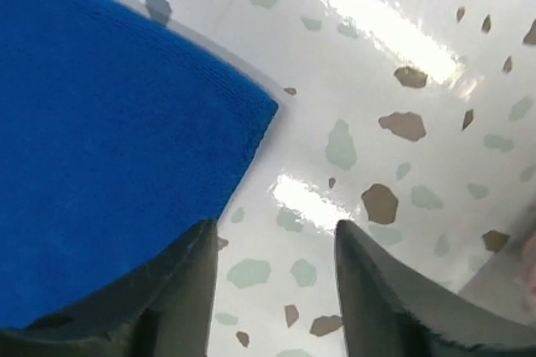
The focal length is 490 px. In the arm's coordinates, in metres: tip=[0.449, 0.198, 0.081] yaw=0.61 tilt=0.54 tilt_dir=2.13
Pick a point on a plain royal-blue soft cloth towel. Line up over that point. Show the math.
Plain royal-blue soft cloth towel: pixel (55, 135)
Spot straight below the gripper: (271, 161)
Offset right in the image ≈ -0.090 m
Offset up in the image ≈ 0.013 m
Image right, in the arm's axes = (cos(yaw), sin(yaw)) = (cos(0.61), sin(0.61)) = (0.820, 0.573)
Image up, in the arm's axes = (-sin(yaw), cos(yaw)) = (-0.573, 0.820)
Move = offset right * image right + offset up * image up = -0.090 * (0.820, 0.573) + 0.013 * (-0.573, 0.820) = (-0.081, -0.041) m
Target = tip + move = (0.449, 0.198) + (-0.081, -0.041) = (0.368, 0.157) m
Length of the move = sqrt((-0.081)^2 + (-0.041)^2) = 0.091 m
Lined up before the move (within 0.02 m)? 0.091 >= 0.02, so no
